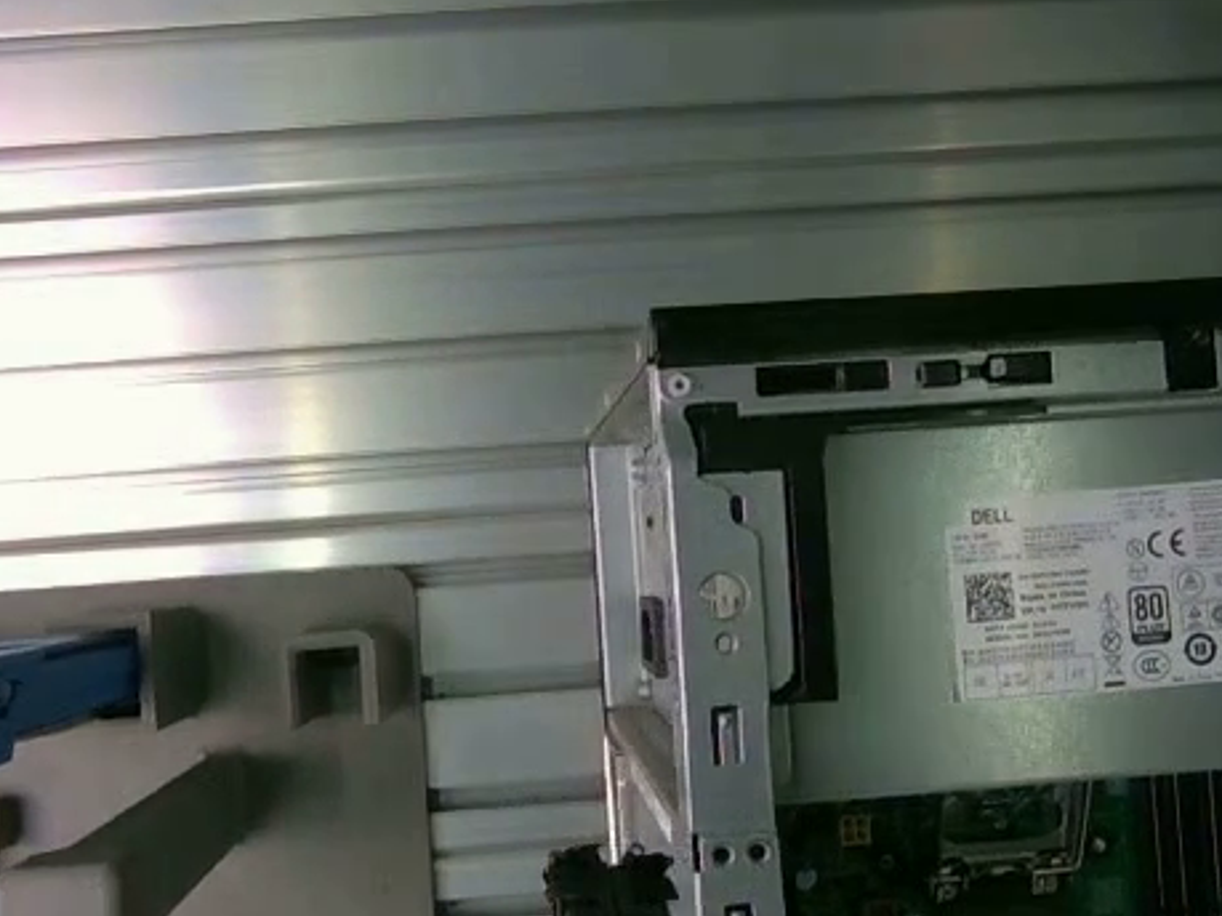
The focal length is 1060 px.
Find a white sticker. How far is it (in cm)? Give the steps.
Pixel: (1164, 584)
Edges: (1123, 490), (1138, 687)
Apparent size = sqrt((1138 - 1123)**2 + (687 - 490)**2) = 198 px
True size ~ 4.1 cm
Distance = focal length * true size / apparent size = 1060 * 4.1 / 198 = 21.9 cm
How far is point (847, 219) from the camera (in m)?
0.377
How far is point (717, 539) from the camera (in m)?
0.202
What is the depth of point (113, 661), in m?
0.308
